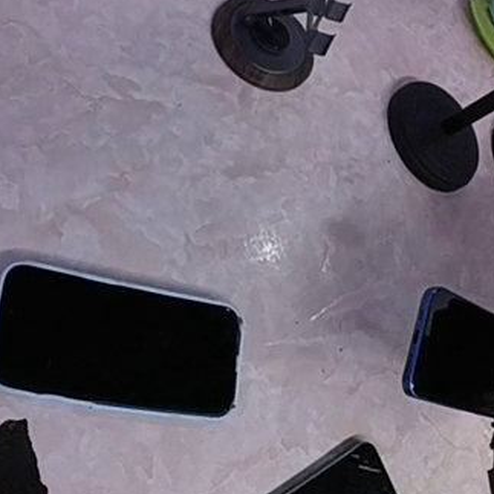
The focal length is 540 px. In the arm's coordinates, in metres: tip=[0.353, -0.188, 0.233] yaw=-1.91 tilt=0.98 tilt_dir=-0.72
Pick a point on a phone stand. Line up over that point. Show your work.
Phone stand: at (265, 46)
Going straight down, the gripper lands at: (73, 422)
Error right in the picture ≈ 0.118 m
Error up in the picture ≈ 0.284 m
Picture right, in the arm's axes = (cos(yaw), sin(yaw)) = (cos(-1.91), sin(-1.91)) = (-0.333, -0.943)
Picture up, in the arm's axes = (-sin(yaw), cos(yaw)) = (0.943, -0.333)
Move = error right · picture right + error up · picture up = 0.118 · (-0.333, -0.943) + 0.284 · (0.943, -0.333) = (0.229, -0.206) m
Goal = tip + move = (0.353, -0.188) + (0.229, -0.206) = (0.582, -0.394) m
Distance to move = √(0.229² + (-0.206)²) = 0.308 m
Lined up before moving (within 0.02 m)? 0.308 ≥ 0.02, so no
